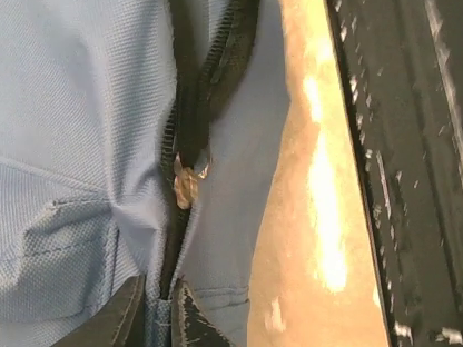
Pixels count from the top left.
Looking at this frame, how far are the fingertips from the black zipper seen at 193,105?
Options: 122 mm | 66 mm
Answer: 66 mm
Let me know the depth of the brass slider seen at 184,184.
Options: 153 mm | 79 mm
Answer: 153 mm
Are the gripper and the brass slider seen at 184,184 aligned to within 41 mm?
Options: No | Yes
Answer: Yes
